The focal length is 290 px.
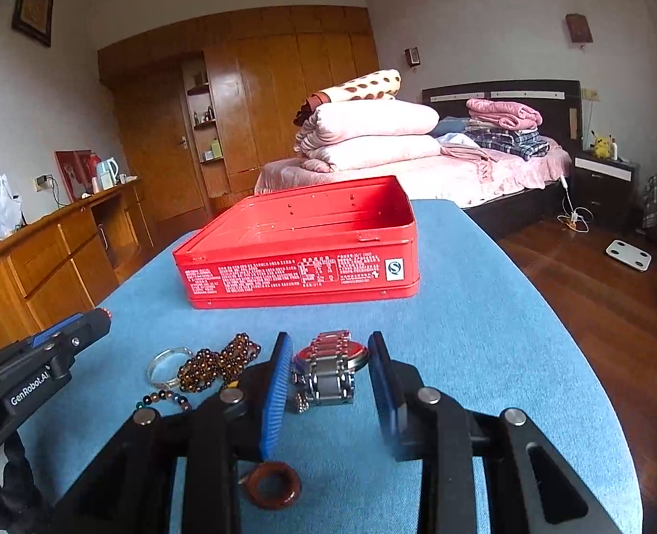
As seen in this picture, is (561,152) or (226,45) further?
(226,45)

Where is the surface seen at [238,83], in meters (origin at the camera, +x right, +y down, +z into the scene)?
(-1.059, -2.170, 2.860)

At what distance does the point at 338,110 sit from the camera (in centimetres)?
111.8

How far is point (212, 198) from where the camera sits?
11.302ft

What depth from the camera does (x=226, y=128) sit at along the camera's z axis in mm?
3029

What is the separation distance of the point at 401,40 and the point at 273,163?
247.0cm

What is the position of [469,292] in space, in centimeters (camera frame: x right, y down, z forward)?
(12.9, 2.3, 24.5)

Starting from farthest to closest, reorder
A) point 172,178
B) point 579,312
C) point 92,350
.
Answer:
point 172,178, point 579,312, point 92,350

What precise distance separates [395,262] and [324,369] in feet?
0.50

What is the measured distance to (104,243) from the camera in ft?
4.12

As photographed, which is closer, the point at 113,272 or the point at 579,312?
the point at 579,312

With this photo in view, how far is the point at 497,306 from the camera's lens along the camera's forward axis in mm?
220

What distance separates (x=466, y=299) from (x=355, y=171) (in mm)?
1040

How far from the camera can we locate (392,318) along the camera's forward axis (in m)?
0.23

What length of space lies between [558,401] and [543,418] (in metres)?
0.02

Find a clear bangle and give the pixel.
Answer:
[167, 362]

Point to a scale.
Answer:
(628,254)

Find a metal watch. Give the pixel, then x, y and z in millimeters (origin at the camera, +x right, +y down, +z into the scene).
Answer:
[329,370], at (1, 39, 107)

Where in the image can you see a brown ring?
(273, 484)

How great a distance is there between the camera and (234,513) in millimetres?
40

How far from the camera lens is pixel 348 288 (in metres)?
0.26
